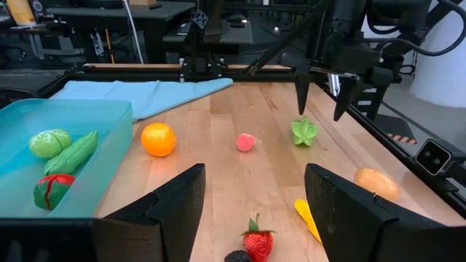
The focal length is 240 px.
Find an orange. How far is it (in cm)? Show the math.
Position in the image: (157, 137)
Endpoints: (146, 126), (171, 152)
Apparent span = √((171 − 146)² + (152 − 126)²) = 36 px
Real span ≈ 5.7 cm
Depth = focal length × real span ÷ apparent span = 240 × 5.7 ÷ 36 = 38.0 cm
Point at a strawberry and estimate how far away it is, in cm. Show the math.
Position in the image: (258, 239)
Endpoints: (244, 232), (272, 245)
Apparent span = √((272 − 244)² + (245 − 232)²) = 31 px
Real span ≈ 3.2 cm
Depth = focal length × real span ÷ apparent span = 240 × 3.2 ÷ 31 = 24.8 cm
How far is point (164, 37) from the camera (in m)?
0.93
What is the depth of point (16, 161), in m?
0.36
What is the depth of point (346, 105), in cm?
41.6
